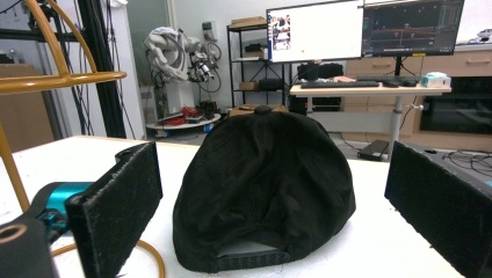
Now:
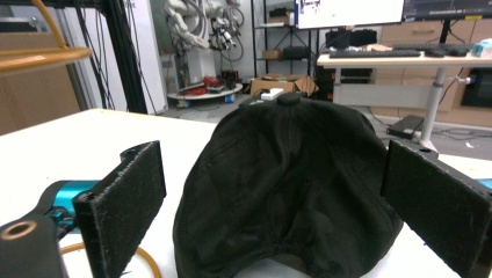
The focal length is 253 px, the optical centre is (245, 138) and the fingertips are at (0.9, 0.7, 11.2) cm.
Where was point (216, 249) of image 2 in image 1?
[211, 221]
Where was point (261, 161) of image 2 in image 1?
[244, 155]
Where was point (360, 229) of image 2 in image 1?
[320, 207]
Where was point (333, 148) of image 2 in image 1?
[297, 147]
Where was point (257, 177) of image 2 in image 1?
[240, 167]
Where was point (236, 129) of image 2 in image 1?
[223, 133]
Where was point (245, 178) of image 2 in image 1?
[231, 169]
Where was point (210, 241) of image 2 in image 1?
[207, 215]
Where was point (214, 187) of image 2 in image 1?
[207, 176]
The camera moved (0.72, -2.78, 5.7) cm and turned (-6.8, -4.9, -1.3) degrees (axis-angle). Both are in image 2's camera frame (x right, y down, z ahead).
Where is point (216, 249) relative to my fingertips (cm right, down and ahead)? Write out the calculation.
Same point in image 1: (211, 221)
Lens distortion: small
Corrected for the turn = (211, 221) rotated by (6.8, 4.9, 1.3) degrees = (232, 188)
Parallax in y = 188 - 249 = -61 px
Pixels from centre = 188 - 138 = 50 px
Depth = (focal length · move down - pixels from centre · move ahead) / parallax = (253 · (-2.78) - 50 · 5.7) / (-61) = (-703.34 - 285) / (-61) = -988.34 / (-61) = 16.2 cm
Right of the camera = (x - centre x) · depth / focal length = (216 - 245) · 16.2 / 253 = -1.9 cm
Down from the camera = (y - centre y) · depth / focal length = (249 - 138) · 16.2 / 253 = 7.1 cm
Offset = (right, down, depth) - fingertips = (-1.9, 7.1, 16.2) - (0.9, 0.7, 11.2) = (-2.8, 6.4, 5.0) cm
Would the fingertips close on that exact spot? no
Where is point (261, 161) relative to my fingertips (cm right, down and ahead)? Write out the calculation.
Same point in image 1: (244, 155)
Lens distortion: small
Corrected for the turn = (244, 155) rotated by (6.8, 4.9, 1.3) degrees = (266, 125)
Parallax in y = 125 - 161 = -36 px
Pixels from centre = 125 - 138 = -13 px
Depth = (focal length · move down - pixels from centre · move ahead) / parallax = (253 · (-2.78) - (-13) · 5.7) / (-36) = (-703.34 - (-74.1)) / (-36) = -629.24 / (-36) = 17.5 cm
Right of the camera = (x - centre x) · depth / focal length = (261 - 245) · 17.5 / 253 = 1.1 cm
Down from the camera = (y - centre y) · depth / focal length = (161 - 138) · 17.5 / 253 = 1.6 cm
Offset = (right, down, depth) - fingertips = (1.1, 1.6, 17.5) - (0.9, 0.7, 11.2) = (0.2, 0.9, 6.3) cm
Would the fingertips close on that exact spot? no
